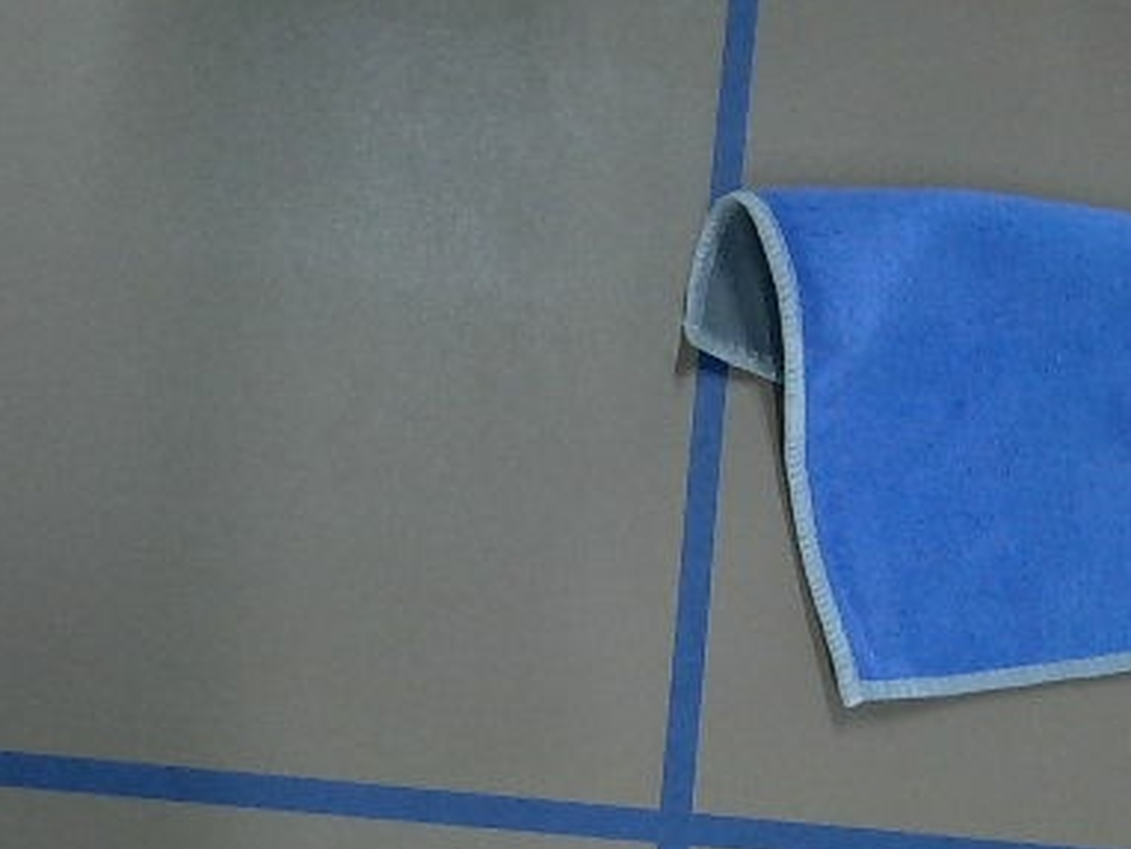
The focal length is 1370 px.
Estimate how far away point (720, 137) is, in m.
0.444
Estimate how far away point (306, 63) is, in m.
0.428
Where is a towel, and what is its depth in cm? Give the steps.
Location: (1096, 442)
Edges: (1076, 205), (1076, 675)
Apparent span = 675 − 205 = 470 px
True span ≈ 15.1 cm
Depth = focal length × true span / apparent span = 1370 × 15.1 / 470 = 44.0 cm
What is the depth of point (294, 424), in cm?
41.6
